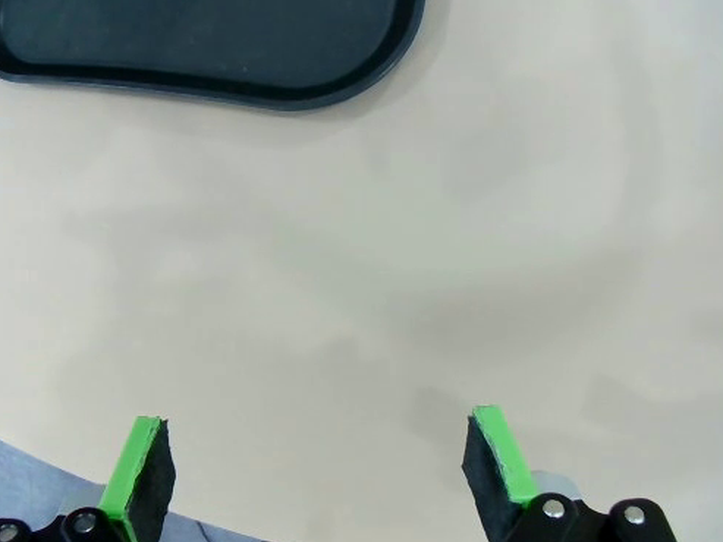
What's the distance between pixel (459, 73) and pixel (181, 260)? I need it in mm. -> roughly 158 mm
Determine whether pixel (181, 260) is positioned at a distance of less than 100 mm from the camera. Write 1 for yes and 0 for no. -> 0
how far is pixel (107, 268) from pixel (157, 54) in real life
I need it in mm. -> 112 mm or so.
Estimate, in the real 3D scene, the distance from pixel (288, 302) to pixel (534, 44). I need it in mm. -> Just about 171 mm.
